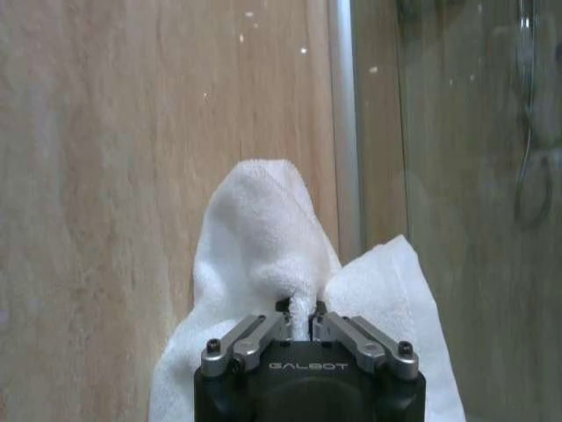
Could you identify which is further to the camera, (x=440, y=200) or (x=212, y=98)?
(x=440, y=200)

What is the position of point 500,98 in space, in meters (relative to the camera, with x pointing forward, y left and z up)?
(0.443, -0.337, 0.136)

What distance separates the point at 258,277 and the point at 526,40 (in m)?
0.489

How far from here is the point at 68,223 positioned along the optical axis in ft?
0.596

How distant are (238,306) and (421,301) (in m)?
0.130

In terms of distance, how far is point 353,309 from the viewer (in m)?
0.199

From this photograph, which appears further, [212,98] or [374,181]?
[374,181]

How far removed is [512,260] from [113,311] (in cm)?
54.5

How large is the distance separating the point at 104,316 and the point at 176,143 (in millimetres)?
115

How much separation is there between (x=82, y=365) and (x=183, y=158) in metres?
0.136

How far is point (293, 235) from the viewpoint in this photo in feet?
0.657

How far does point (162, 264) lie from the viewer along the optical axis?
0.234 metres

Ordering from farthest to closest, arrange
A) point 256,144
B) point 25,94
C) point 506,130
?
point 506,130
point 256,144
point 25,94

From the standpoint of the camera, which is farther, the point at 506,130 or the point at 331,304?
the point at 506,130

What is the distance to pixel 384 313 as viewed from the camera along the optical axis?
7.78 inches

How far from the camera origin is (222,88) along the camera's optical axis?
0.292m

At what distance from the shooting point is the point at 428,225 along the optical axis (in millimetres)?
483

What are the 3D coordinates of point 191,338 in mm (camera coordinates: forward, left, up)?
(213, 68, -68)

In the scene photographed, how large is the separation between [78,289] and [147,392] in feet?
0.268

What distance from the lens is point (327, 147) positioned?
496 mm

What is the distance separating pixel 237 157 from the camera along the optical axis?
0.309 metres

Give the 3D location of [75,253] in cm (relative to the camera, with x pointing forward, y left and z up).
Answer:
(18.5, 13.4, -1.8)

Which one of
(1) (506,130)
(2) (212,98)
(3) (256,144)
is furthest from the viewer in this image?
(1) (506,130)
